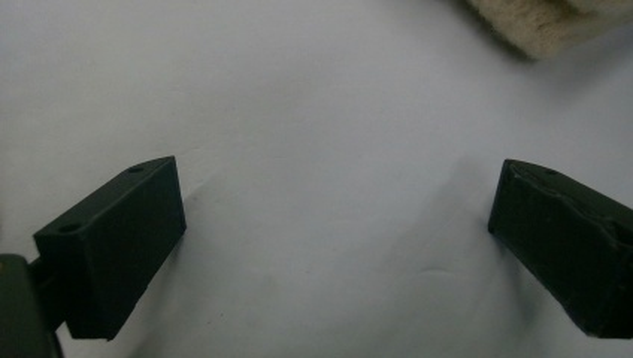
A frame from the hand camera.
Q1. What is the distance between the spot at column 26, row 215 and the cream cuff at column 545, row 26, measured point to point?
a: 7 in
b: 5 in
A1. a

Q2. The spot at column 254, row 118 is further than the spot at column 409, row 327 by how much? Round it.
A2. 1 in

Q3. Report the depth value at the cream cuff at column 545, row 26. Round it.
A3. 5 in

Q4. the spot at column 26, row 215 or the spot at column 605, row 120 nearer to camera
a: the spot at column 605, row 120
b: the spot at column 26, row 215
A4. b

